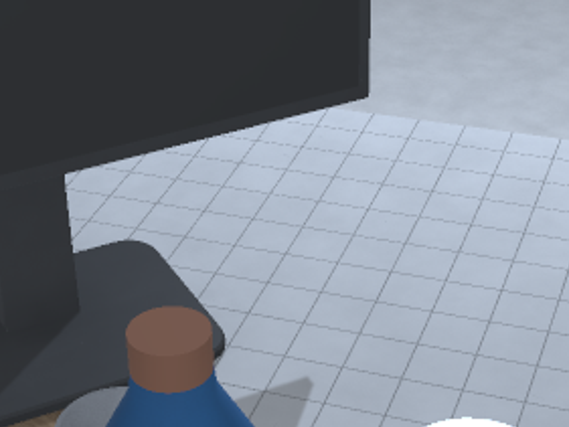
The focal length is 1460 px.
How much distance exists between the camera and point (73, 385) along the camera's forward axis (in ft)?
3.180

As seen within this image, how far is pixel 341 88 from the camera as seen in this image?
1.048m

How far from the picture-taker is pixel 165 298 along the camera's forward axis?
105.7 centimetres

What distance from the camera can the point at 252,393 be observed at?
0.976m

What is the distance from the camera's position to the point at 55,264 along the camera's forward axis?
1.015 metres

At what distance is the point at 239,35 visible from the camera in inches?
38.91
